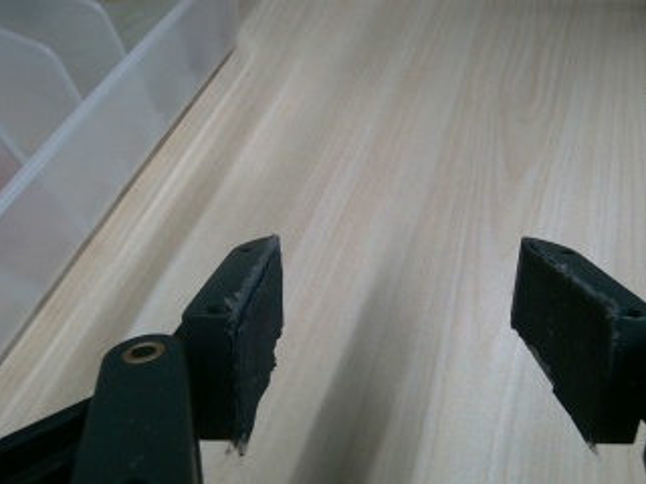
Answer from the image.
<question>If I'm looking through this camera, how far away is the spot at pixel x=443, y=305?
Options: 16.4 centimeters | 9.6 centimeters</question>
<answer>16.4 centimeters</answer>
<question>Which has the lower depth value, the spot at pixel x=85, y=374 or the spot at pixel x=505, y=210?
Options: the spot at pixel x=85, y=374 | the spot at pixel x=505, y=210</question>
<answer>the spot at pixel x=85, y=374</answer>
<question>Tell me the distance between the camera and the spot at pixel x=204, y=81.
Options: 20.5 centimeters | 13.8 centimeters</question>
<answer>20.5 centimeters</answer>
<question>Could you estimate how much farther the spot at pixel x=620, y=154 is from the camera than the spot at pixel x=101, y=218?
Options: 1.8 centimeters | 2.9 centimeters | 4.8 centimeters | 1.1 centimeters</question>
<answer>2.9 centimeters</answer>
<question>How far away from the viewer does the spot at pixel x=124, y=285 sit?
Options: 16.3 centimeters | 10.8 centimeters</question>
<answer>16.3 centimeters</answer>
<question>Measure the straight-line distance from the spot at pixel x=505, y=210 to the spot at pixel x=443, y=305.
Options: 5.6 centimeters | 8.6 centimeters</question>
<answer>5.6 centimeters</answer>
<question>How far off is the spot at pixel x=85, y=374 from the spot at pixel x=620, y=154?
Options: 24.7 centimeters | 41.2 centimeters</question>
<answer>24.7 centimeters</answer>
